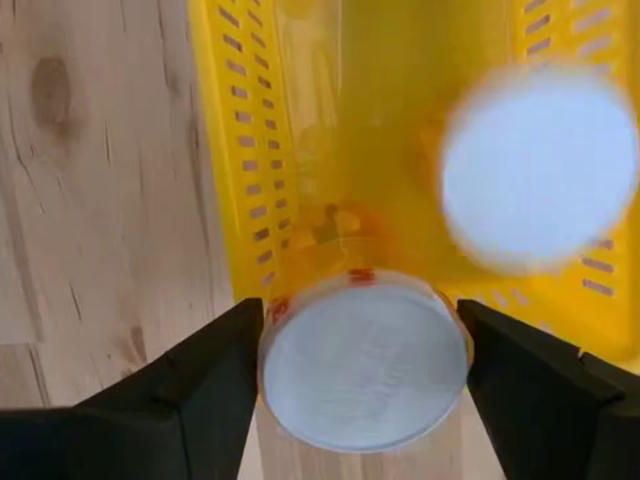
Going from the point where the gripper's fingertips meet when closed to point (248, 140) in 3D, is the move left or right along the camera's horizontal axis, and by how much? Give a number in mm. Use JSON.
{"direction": "left", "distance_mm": 33}

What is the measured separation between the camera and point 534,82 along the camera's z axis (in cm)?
9.6

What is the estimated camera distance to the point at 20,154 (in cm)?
17.6

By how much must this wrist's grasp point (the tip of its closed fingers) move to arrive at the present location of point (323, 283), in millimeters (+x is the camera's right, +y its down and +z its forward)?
(-11, -10, -26)

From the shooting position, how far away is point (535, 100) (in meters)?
0.096

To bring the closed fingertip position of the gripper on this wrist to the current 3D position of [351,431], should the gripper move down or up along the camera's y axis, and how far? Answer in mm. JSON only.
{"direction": "down", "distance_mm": 20}

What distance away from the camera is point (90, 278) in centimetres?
18.2

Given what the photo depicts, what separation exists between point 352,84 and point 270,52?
32 mm

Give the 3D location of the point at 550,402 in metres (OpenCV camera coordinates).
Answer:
(0.037, 0.026, 0.068)

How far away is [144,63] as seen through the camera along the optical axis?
0.548 feet

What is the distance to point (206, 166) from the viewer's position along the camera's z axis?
17.2cm

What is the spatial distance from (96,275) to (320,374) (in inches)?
5.37

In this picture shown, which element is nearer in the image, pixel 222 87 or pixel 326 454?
pixel 222 87

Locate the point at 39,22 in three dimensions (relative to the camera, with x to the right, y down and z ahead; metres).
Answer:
(-0.108, -0.084, 0.167)

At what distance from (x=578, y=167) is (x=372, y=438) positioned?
7.6 centimetres

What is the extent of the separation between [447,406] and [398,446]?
0.045ft

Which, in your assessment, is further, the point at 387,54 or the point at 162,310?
the point at 162,310

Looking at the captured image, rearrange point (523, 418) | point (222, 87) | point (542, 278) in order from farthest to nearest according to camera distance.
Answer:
point (542, 278) → point (222, 87) → point (523, 418)

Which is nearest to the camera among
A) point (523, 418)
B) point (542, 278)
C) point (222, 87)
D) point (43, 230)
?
point (523, 418)

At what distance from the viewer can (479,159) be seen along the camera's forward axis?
98mm

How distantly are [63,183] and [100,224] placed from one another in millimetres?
22

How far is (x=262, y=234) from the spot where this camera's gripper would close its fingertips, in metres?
0.043

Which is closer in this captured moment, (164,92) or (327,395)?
(327,395)

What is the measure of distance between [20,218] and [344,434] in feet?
0.545

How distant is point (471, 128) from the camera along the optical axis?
0.097 m

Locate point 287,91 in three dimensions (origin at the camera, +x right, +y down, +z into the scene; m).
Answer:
(-0.012, -0.056, 0.164)

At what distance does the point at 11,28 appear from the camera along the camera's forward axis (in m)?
0.168
